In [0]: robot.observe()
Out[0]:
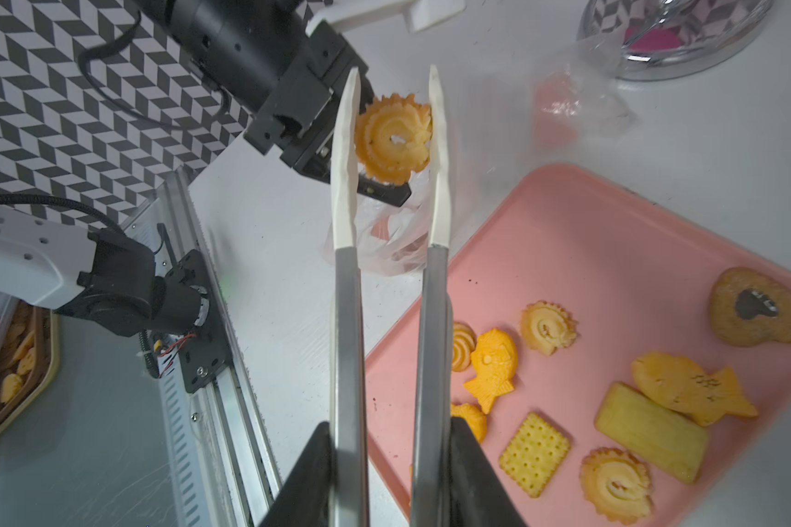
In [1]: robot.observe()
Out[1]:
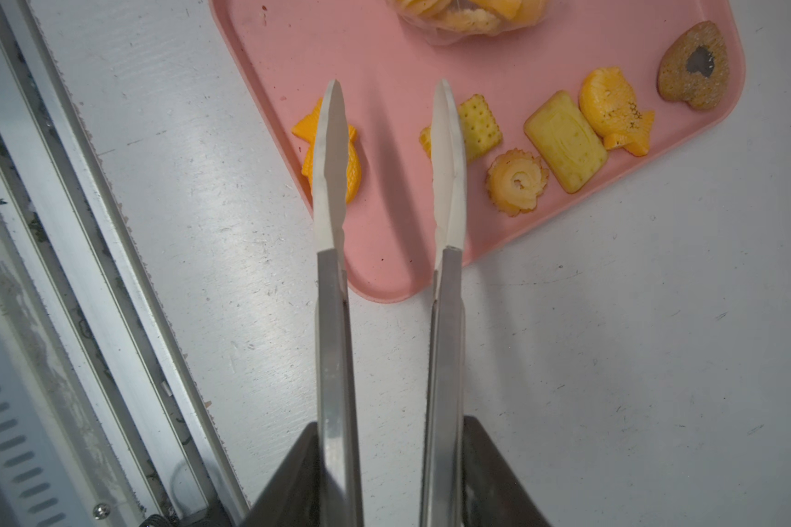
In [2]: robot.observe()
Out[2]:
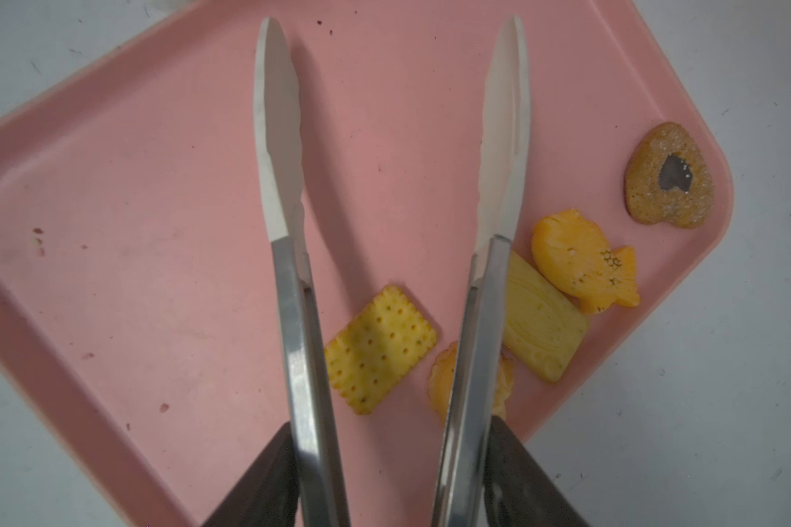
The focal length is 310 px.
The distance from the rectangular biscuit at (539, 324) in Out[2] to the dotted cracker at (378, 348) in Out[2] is 93 millimeters.
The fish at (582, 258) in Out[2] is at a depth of 179 millimeters.
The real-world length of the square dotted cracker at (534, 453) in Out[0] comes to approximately 47 millimeters.
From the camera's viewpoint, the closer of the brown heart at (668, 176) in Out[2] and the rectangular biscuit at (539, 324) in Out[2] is the rectangular biscuit.
